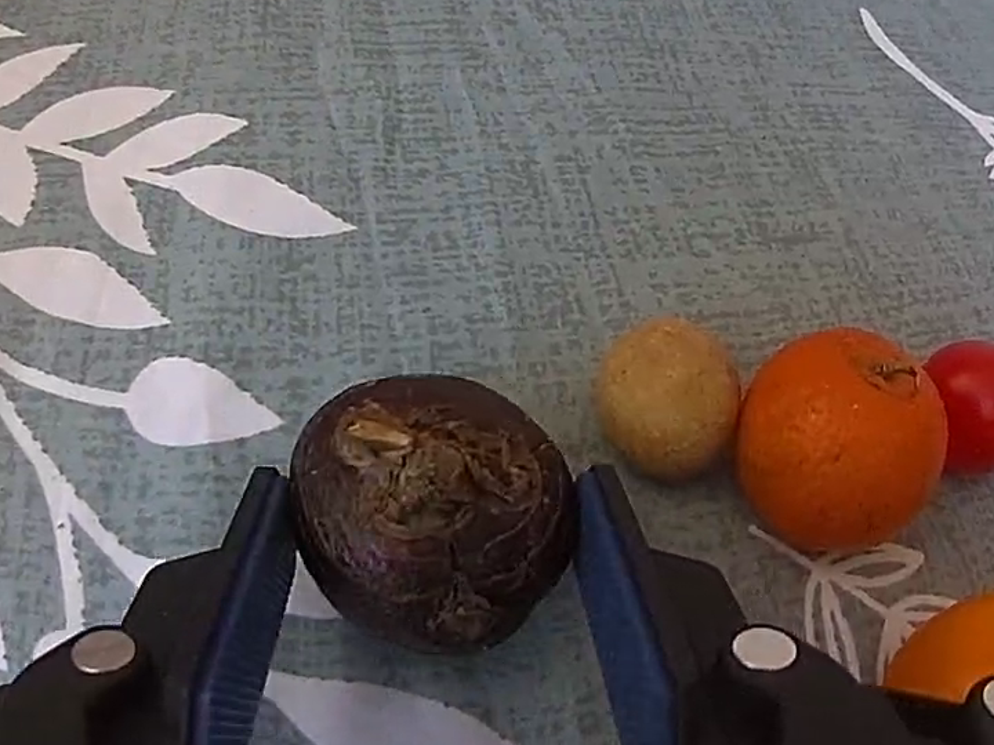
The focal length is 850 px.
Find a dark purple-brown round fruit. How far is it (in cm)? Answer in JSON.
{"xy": [438, 516], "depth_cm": 10.6}
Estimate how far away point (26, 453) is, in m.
0.139
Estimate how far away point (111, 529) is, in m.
0.131
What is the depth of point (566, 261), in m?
0.177
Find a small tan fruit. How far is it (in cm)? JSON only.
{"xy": [667, 385], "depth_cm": 13.4}
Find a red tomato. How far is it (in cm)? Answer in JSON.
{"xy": [990, 392], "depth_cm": 13.4}
